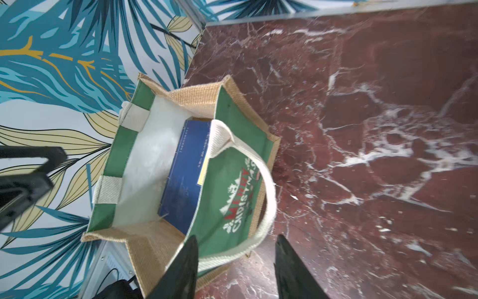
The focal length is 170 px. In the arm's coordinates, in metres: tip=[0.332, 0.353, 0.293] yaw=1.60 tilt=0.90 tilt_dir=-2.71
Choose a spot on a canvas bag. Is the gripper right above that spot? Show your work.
Canvas bag: pixel (243, 121)
Where the gripper would land: (297, 221)
Gap right in the picture ≈ -0.043 m
Gap up in the picture ≈ 0.135 m
Picture right, in the arm's axes = (cos(yaw), sin(yaw)) = (cos(1.60), sin(1.60)) = (-0.029, 1.000)
Picture up, in the arm's axes = (-sin(yaw), cos(yaw)) = (-1.000, -0.029)
Move = gap right × picture right + gap up × picture up = -0.043 × (-0.029, 1.000) + 0.135 × (-1.000, -0.029) = (-0.134, -0.047) m
Target = tip + move = (0.332, 0.353) + (-0.134, -0.047) = (0.198, 0.306) m
Distance to move = √((-0.134)² + (-0.047)²) = 0.142 m
Lined up (within 0.02 m)? 0.142 ≥ 0.02, so no
